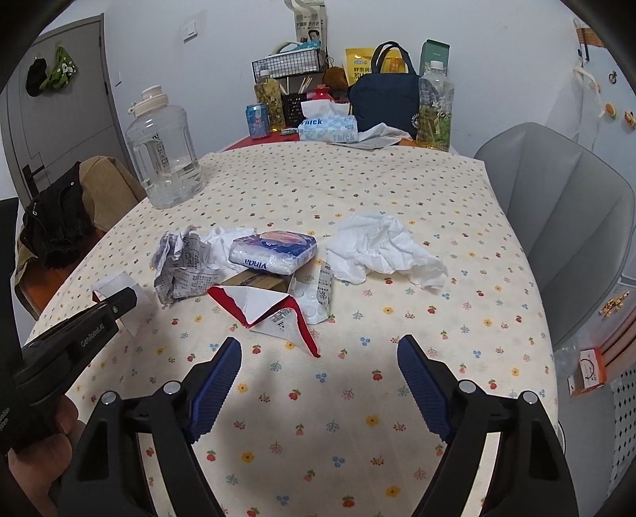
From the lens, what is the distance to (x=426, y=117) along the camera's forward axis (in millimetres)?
442

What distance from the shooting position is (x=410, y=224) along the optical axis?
268mm

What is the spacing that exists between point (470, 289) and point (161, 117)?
1.593ft

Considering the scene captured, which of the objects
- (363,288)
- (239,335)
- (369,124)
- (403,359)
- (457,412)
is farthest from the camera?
(369,124)

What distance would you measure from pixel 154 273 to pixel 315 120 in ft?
1.58

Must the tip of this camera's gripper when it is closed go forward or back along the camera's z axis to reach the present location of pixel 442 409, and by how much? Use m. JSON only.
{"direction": "back", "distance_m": 0.065}

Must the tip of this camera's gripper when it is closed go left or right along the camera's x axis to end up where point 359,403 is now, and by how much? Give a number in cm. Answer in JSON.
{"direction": "right", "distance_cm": 2.5}

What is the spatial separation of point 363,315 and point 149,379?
0.612ft

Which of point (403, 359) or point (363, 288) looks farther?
point (363, 288)

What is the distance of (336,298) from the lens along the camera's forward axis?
0.657ft

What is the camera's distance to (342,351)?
16.7 centimetres

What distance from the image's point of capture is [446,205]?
0.977 ft

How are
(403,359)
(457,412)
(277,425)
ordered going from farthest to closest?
(277,425)
(403,359)
(457,412)

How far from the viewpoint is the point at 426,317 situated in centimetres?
17.9

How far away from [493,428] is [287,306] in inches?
5.57

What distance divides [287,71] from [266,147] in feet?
1.40

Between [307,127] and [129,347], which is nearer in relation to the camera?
[129,347]

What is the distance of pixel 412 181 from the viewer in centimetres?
35.2

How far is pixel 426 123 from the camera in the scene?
0.45 meters

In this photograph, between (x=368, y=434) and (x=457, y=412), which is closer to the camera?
(x=457, y=412)

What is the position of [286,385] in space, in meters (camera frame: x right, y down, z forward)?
(-0.021, 0.076, 0.151)

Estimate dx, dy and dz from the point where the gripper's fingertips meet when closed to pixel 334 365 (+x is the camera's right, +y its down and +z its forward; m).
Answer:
(0.010, 0.027, 0.030)

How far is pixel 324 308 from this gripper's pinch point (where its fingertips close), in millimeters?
50

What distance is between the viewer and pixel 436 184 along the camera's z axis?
1.132 ft

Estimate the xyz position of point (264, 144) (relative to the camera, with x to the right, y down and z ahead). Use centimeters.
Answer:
(-13.1, -31.5, 53.5)

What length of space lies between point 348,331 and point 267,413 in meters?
0.08

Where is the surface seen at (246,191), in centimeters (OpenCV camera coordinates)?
(-11.6, -13.2, 36.9)
